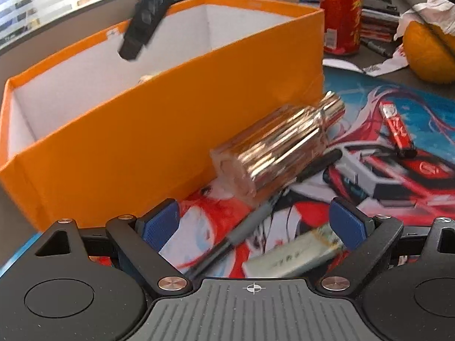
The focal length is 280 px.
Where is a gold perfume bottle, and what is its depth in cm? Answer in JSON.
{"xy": [261, 159], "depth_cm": 18.4}
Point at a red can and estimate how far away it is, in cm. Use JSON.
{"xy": [342, 7], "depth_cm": 34.9}
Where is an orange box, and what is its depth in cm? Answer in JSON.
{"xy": [91, 147], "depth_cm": 13.6}
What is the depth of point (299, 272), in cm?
15.2
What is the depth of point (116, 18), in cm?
40.2
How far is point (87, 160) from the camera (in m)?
0.136
